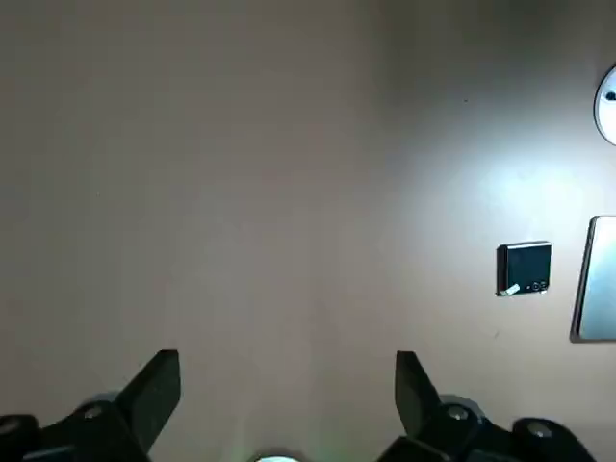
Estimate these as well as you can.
Measured in 3D, the distance from the spot at (247, 174) to the spot at (52, 433) is 51.4 cm.
The spot at (313, 227) sits deeper in the scene than the spot at (52, 433), by 50.9 cm.
Between the spot at (313, 227) and the spot at (348, 82), the distance is 22.9 cm.
The distance between the lens and the spot at (348, 82) is 56.1 cm.
Straight-line distance, the spot at (216, 194) to the spot at (492, 125): 44.5 cm.
From the viewpoint of this photo, the spot at (247, 174) is 58.8 cm away.
From the viewpoint of this photo, the spot at (492, 125) is 57.5 cm away.
